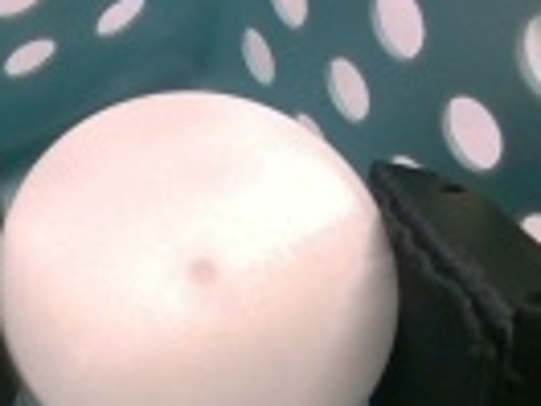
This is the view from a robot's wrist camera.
Looking through the camera, the point at (301, 47) is about 5 inches away.
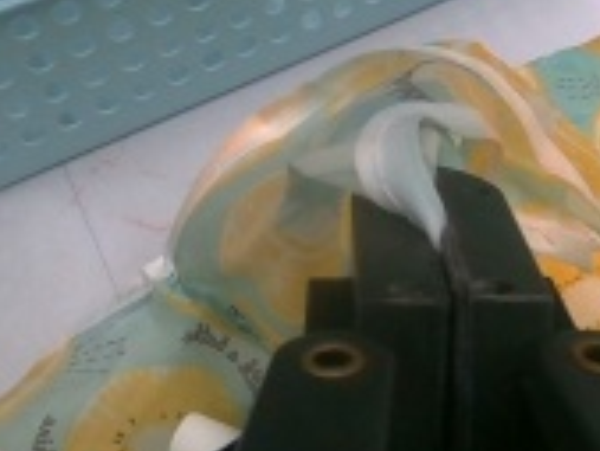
Looking through the camera, the point at (285, 87) is about 13 inches away.
